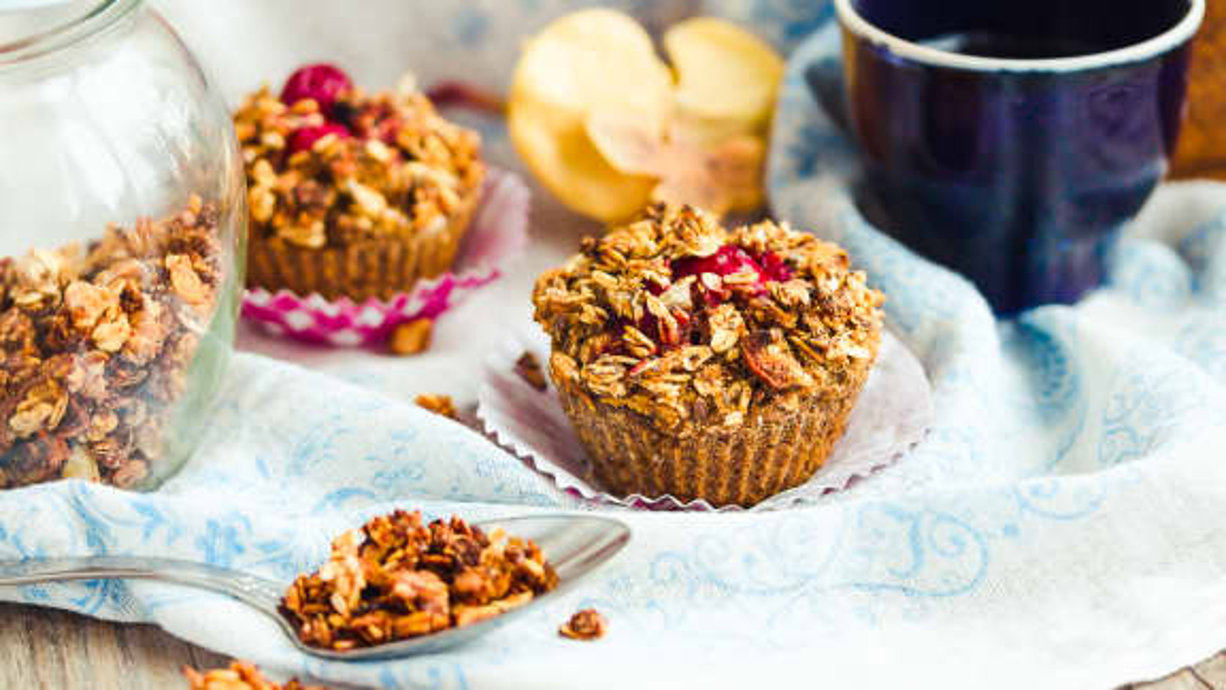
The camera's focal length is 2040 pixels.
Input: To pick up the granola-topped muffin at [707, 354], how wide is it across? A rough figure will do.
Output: about 7 cm
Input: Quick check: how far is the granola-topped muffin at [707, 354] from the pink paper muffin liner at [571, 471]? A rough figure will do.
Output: about 5 cm
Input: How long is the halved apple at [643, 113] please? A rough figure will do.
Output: about 7 cm
